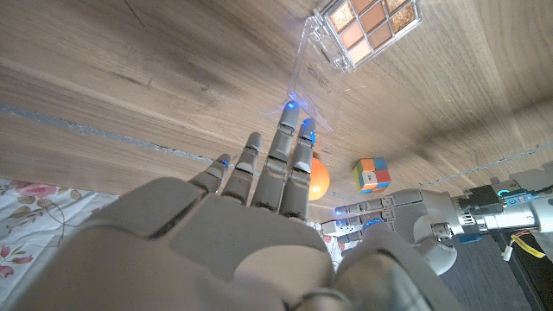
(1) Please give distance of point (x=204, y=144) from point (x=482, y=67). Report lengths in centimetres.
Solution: 37.7
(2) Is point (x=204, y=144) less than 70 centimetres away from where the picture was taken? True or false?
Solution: true
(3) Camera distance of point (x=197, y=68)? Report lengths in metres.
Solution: 0.202
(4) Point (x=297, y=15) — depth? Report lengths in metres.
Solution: 0.165
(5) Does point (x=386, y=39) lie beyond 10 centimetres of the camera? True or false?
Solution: true
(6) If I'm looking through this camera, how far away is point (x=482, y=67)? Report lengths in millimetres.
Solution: 221
